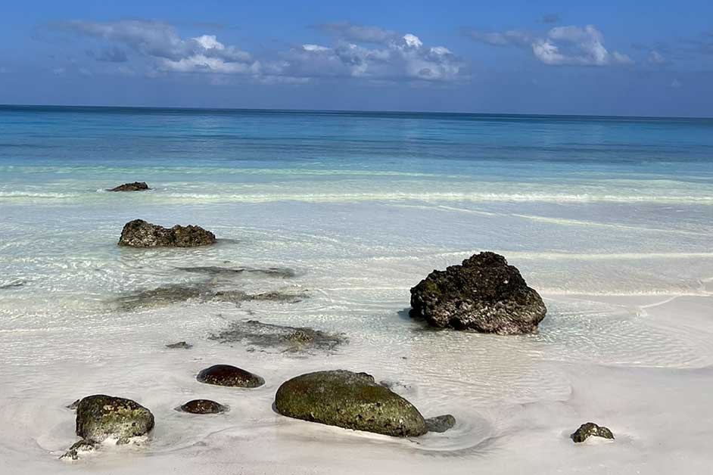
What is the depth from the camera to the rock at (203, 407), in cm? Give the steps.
Edge pixels: (178, 408), (228, 408)
Real size parallel to the image plane ~ 39.0 cm
Size in the image = 228 - 178 = 50 px
Focal length ~ 780 px
Distance from the camera = focal length * real size / size in the image = 780 * 39.0 / 50 = 608.4 cm
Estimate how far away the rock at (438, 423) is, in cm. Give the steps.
Edge pixels: (426, 427), (455, 421)
Real size parallel to the image plane ~ 23.5 cm
Size in the image = sqrt((455 - 426)**2 + (427 - 421)**2) = 30 px
Distance from the camera = focal length * real size / size in the image = 780 * 23.5 / 30 = 611.0 cm
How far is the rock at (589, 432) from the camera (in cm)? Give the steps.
Edge pixels: (569, 436), (612, 432)
Real size parallel to the image plane ~ 31.6 cm
Size in the image = sqrt((612 - 569)**2 + (436 - 432)**2) = 43 px
Distance from the camera = focal length * real size / size in the image = 780 * 31.6 / 43 = 573.2 cm
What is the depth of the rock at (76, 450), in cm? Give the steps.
Edge pixels: (61, 459), (94, 442)
Real size parallel to the image plane ~ 25.3 cm
Size in the image = sqrt((94 - 61)**2 + (459 - 442)**2) = 37 px
Distance from the camera = focal length * real size / size in the image = 780 * 25.3 / 37 = 533.4 cm
